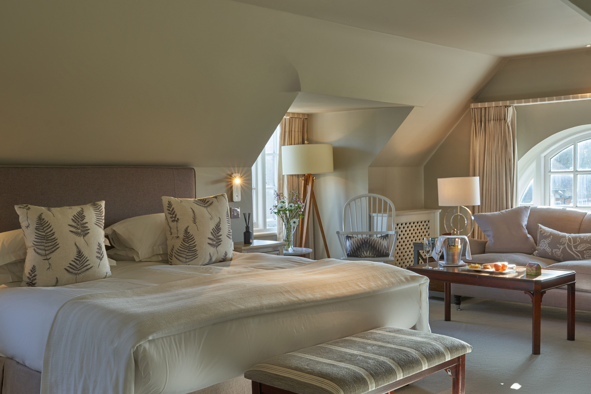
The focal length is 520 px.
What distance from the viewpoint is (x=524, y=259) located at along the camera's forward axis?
15.1 ft

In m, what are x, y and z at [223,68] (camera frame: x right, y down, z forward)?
(-0.54, -0.97, 3.91)

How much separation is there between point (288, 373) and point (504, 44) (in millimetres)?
4288

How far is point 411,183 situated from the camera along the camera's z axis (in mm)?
6727

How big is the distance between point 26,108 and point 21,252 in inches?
38.6

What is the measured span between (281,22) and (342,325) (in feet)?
7.63

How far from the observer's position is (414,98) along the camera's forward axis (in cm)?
546

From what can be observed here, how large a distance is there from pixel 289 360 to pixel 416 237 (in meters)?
4.53

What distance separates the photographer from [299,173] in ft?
18.9

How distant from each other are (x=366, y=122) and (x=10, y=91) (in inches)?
149

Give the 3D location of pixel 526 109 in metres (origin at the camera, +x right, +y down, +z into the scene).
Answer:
(2.68, -1.01, 6.03)

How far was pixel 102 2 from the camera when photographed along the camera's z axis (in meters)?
3.04

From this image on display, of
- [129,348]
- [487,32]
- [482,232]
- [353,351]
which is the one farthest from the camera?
[482,232]

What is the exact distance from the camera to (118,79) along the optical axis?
3.52 m

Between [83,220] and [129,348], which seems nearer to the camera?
[129,348]

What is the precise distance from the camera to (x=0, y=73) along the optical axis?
3.06m

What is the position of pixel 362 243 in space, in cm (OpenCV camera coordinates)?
(65, 45, 502)

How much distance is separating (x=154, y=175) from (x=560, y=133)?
4.49 meters

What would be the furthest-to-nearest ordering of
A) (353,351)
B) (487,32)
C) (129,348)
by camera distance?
(487,32), (353,351), (129,348)

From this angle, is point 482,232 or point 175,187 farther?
point 482,232

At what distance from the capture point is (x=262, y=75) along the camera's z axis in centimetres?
417

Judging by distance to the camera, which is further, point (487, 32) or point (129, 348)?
point (487, 32)

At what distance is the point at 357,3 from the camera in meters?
3.59
